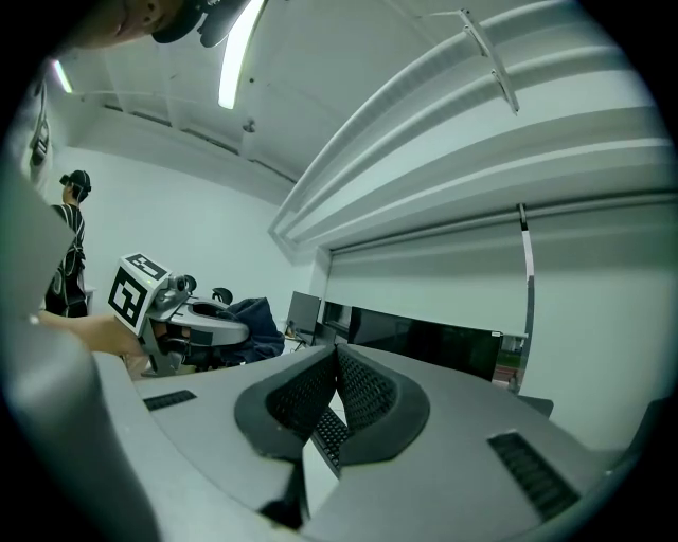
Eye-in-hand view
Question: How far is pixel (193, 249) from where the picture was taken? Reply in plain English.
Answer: Pixel (193, 249) is at a depth of 1.66 m.

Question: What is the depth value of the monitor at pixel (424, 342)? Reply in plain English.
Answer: The distance from the camera to the monitor at pixel (424, 342) is 0.47 m.

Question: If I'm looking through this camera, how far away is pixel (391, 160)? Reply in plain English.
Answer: The estimated depth of pixel (391, 160) from the camera is 0.96 m.

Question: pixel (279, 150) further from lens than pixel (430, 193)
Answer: yes

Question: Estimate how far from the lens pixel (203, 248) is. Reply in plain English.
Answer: The depth of pixel (203, 248) is 1.75 m.

